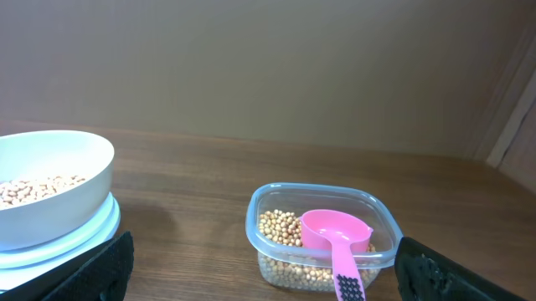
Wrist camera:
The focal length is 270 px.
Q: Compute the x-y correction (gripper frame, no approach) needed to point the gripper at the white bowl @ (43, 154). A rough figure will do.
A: 29 centimeters left, then 8 centimeters down
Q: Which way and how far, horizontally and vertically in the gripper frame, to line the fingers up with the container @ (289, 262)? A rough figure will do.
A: 2 centimeters right, then 13 centimeters down
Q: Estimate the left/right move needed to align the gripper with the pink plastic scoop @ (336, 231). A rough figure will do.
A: 8 centimeters right
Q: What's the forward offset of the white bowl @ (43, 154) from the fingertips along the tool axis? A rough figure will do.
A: 24 centimeters
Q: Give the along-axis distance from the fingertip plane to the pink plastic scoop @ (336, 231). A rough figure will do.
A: 18 centimeters
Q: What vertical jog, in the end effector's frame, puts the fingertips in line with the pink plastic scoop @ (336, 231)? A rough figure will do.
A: 15 centimeters down
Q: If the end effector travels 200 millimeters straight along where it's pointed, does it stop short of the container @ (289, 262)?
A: no
